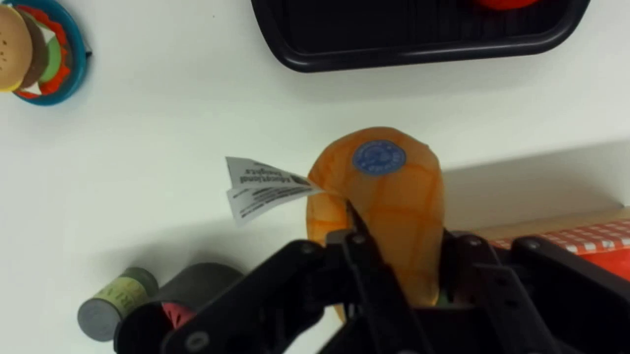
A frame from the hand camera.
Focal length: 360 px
Comparing point column 569, row 230 with the pineapple plush toy at column 384, row 191, the object at greater depth is point column 569, row 230.
The range from the camera to point column 513, row 189 is 12.6 inches.
From the look of it, point column 129, row 273 is 14.4 inches from the camera.
Along the camera's viewing axis, point column 497, row 231 is 12.5 inches out.
From where the picture was taken, point column 596, row 128 is about 11.9 inches away.
